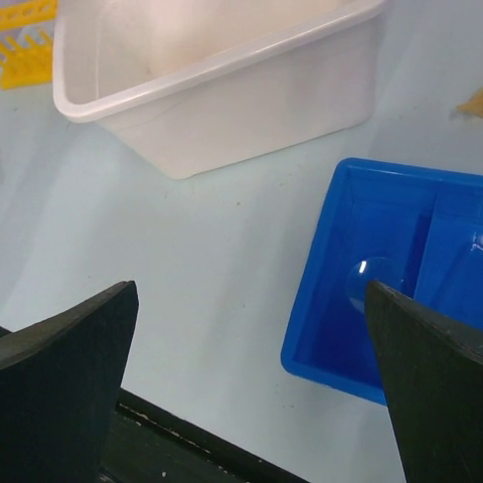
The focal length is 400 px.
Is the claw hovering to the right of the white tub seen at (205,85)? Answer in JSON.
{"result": true}

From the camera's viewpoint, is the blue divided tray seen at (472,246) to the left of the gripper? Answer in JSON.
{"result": false}

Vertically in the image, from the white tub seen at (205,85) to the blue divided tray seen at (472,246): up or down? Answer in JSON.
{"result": "down"}

